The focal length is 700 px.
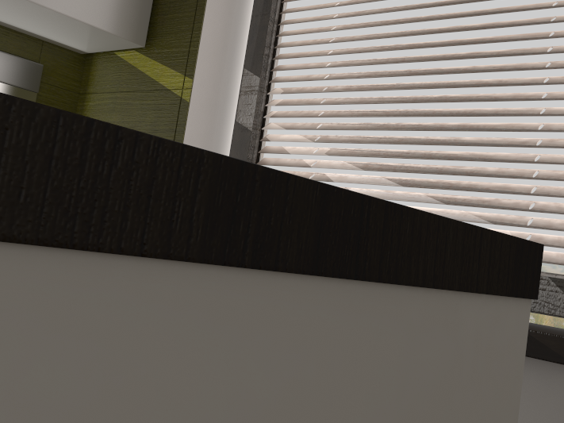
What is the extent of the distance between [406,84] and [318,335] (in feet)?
4.72

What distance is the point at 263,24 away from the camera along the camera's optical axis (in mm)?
2058

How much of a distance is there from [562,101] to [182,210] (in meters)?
12.0

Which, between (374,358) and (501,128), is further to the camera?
(501,128)

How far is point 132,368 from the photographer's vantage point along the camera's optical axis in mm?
316

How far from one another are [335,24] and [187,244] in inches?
423

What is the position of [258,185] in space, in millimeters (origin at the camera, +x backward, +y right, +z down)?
(-362, -12, -14)

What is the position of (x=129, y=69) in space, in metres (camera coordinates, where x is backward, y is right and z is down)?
(-2.18, -0.48, -0.44)

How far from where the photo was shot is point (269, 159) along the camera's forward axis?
2.04 m

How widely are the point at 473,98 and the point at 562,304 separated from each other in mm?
512

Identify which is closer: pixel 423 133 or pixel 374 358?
pixel 374 358

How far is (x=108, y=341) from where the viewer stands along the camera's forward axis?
31 cm

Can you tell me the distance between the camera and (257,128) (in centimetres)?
204

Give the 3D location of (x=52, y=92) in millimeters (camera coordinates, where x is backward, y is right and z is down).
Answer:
(-2272, -744, -386)

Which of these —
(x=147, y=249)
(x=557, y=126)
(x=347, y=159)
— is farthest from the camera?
(x=347, y=159)

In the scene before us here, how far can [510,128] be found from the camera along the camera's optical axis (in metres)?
1.56

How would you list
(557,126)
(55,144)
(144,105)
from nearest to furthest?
(55,144), (557,126), (144,105)

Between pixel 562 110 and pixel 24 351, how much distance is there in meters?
1.44

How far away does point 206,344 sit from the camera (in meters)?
0.35

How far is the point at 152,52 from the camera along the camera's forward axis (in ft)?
6.96

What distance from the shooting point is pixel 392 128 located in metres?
1.76

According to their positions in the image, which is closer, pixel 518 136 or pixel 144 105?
pixel 144 105

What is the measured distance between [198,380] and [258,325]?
46 millimetres
